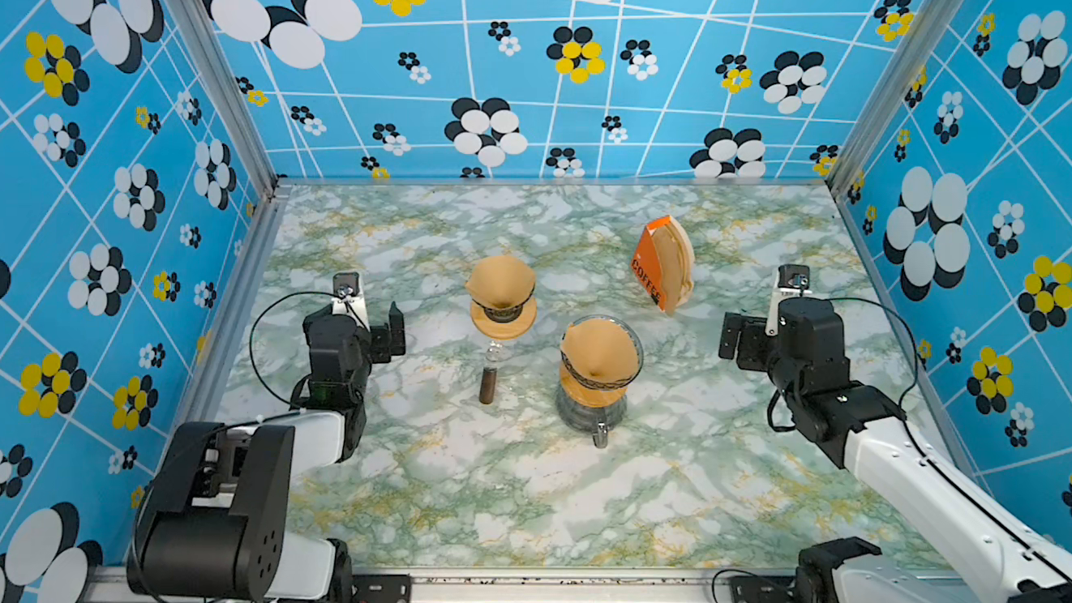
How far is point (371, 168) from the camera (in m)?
1.249
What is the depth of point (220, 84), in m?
1.053
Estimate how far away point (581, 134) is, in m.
1.188
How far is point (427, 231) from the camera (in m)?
1.152
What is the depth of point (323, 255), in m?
1.118
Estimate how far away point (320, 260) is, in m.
1.106
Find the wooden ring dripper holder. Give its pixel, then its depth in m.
(515, 329), 0.880 m
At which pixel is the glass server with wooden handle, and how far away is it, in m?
(488, 378), 0.880 m
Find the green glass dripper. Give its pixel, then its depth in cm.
(496, 314), 89.8 cm
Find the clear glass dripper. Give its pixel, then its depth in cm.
(602, 352), 81.8 cm
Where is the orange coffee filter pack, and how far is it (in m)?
(662, 261), 0.999 m
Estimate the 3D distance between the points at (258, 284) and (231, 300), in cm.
7.3
